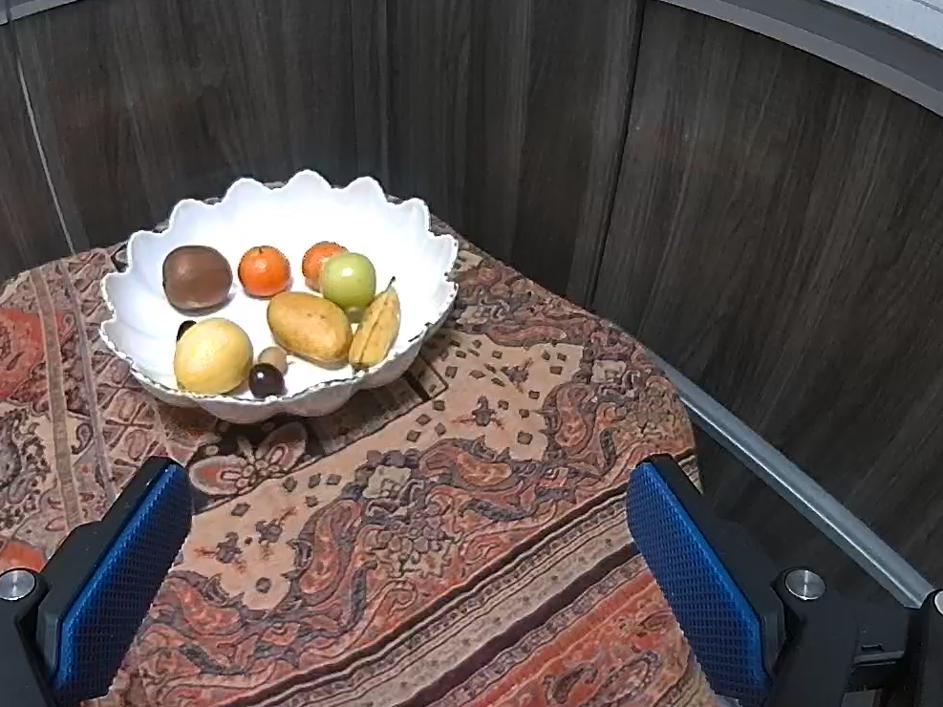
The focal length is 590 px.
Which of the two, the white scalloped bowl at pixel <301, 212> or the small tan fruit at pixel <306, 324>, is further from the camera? The white scalloped bowl
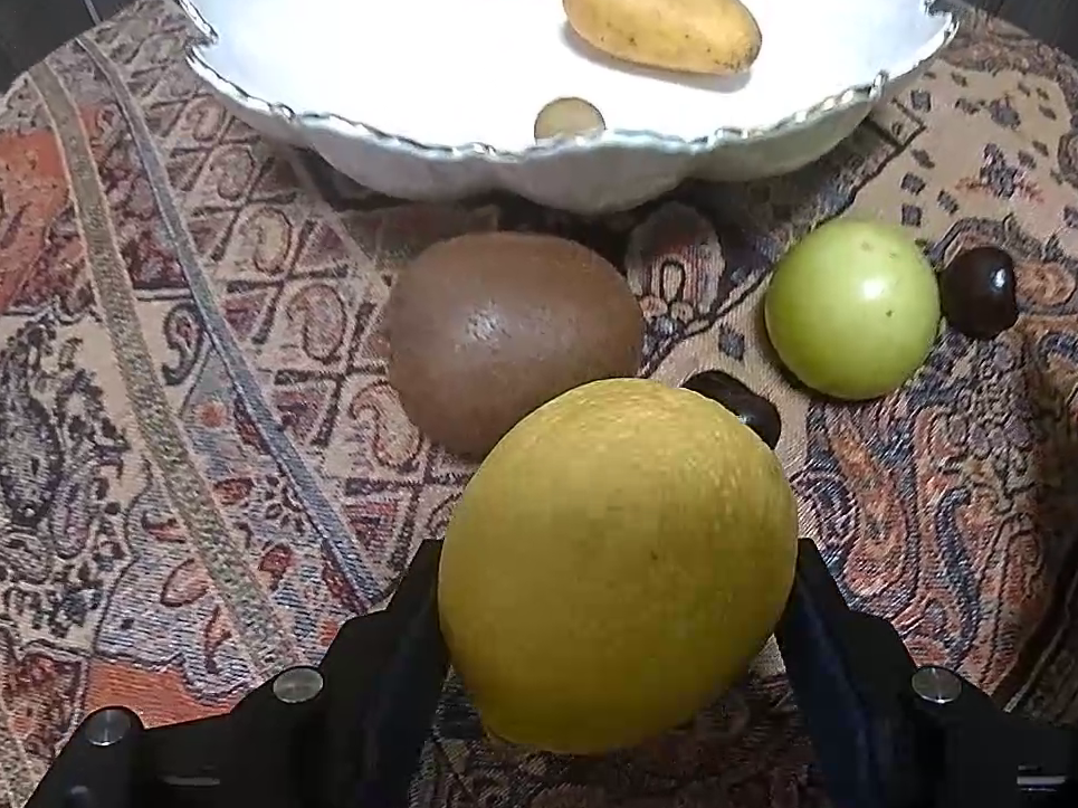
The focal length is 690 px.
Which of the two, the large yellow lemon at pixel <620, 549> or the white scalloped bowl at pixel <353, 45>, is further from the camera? The white scalloped bowl
